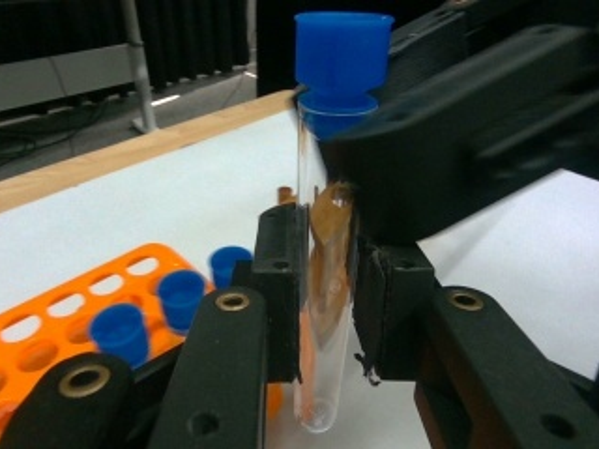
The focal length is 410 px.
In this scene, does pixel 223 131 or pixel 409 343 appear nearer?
pixel 409 343

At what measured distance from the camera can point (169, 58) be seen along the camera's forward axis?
222.0 centimetres

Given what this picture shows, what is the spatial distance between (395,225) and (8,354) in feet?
0.644

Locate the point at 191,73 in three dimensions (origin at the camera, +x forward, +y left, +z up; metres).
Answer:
(2.362, 0.631, 0.884)

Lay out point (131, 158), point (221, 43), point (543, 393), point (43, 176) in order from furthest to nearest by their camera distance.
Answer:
1. point (221, 43)
2. point (131, 158)
3. point (43, 176)
4. point (543, 393)

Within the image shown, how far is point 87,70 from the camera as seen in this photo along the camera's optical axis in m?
1.540

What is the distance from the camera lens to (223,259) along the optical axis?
0.480ft

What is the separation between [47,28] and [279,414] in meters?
2.042

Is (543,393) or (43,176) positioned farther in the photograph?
(43,176)

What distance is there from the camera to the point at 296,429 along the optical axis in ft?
0.701

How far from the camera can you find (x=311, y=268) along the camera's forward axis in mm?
83

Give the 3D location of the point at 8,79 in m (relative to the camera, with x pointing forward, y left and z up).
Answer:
(1.376, 1.015, 0.506)

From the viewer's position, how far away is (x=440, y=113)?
0.082 m

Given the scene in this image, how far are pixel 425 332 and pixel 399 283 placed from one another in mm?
10

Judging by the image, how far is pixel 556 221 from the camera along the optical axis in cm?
38.0

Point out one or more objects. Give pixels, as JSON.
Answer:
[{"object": "blue cap", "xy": [343, 57]}, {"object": "clear test tube", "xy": [315, 158]}]

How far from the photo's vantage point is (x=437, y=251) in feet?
1.103

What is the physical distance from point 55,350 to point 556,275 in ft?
1.131
